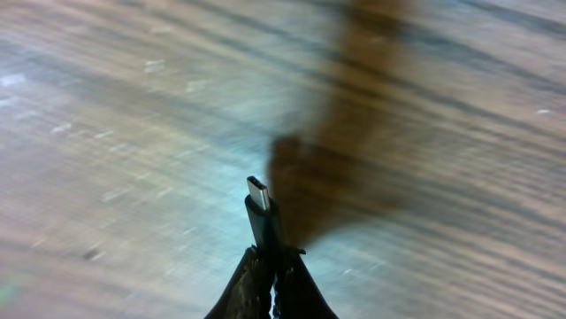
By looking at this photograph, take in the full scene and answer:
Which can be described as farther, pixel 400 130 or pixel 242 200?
pixel 242 200

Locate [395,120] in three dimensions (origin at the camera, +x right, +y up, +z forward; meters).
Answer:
(0.029, 0.010, 0.073)

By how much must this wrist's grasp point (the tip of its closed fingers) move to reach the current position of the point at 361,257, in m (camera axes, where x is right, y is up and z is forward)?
(0.028, 0.001, 0.002)

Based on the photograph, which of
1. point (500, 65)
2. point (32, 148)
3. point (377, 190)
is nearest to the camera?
point (500, 65)

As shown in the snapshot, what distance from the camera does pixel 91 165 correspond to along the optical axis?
0.103 meters

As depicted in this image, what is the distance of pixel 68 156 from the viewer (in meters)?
0.103

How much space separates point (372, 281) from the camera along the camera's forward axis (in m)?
0.101

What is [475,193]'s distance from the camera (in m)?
0.077

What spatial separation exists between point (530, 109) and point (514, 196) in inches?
0.95

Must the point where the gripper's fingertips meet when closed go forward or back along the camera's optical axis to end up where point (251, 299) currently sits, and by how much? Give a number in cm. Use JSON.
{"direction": "back", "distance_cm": 3.4}

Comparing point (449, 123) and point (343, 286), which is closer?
point (449, 123)

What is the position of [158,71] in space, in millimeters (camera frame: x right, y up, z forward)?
(-34, 24, 80)

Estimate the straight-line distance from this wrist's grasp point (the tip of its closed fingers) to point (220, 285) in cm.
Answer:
4.1

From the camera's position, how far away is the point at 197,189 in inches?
3.84

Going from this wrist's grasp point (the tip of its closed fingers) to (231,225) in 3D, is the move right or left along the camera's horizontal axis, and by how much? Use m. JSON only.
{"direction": "left", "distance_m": 0.017}

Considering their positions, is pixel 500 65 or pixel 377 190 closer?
pixel 500 65

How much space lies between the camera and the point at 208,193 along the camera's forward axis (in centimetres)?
9.8

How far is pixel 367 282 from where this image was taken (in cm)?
10.2

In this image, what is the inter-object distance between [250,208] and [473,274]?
7.4 cm

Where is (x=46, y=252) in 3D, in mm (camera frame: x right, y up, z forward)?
(-114, -46, 138)

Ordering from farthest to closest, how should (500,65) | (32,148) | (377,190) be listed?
1. (32,148)
2. (377,190)
3. (500,65)

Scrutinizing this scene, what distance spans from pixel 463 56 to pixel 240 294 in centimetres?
7.2

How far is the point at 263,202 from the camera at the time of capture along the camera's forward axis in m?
0.085

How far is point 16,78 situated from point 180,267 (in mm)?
88

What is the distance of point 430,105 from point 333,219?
44 mm

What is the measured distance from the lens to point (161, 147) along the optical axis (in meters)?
0.092
